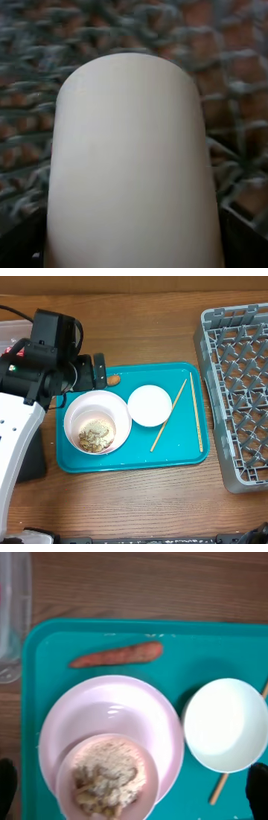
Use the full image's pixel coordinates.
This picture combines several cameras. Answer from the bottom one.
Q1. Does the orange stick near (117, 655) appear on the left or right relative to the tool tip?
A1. Left.

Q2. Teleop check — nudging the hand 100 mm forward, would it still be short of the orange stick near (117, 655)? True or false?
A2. True.

